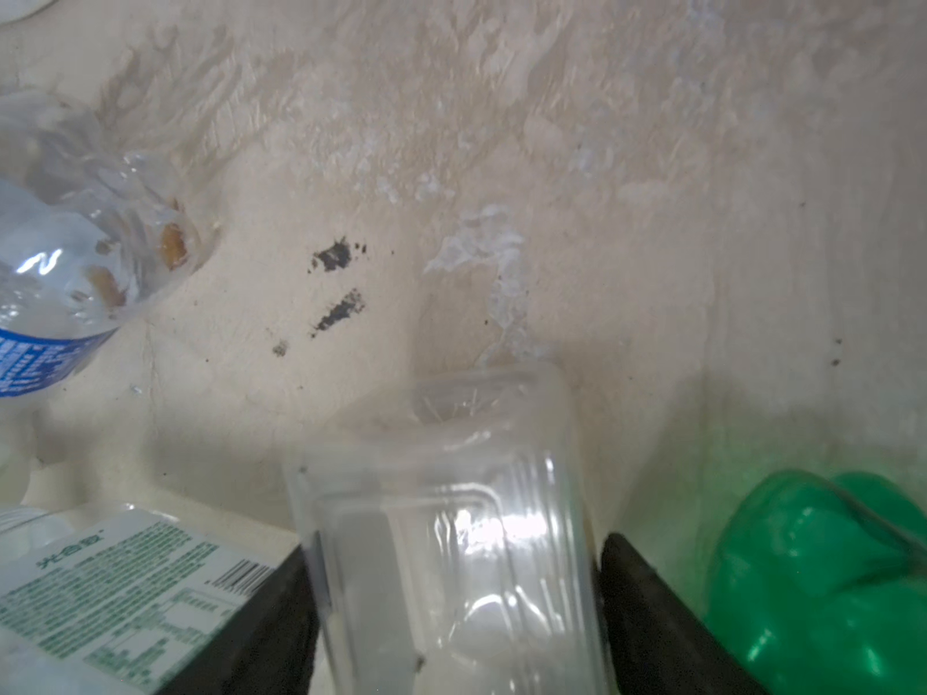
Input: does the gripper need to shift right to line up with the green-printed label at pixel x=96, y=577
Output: No
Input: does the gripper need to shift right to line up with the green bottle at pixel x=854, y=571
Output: Yes
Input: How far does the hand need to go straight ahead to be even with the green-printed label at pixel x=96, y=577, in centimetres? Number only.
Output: 2.0
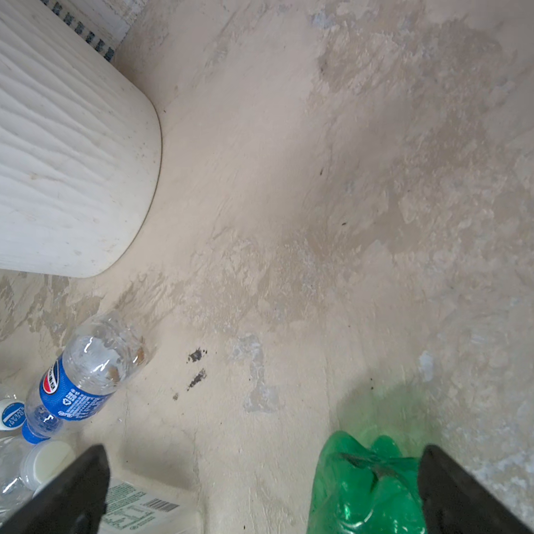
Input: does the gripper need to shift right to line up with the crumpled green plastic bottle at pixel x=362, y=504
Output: Yes
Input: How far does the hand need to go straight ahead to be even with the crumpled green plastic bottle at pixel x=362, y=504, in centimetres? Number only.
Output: 3.1
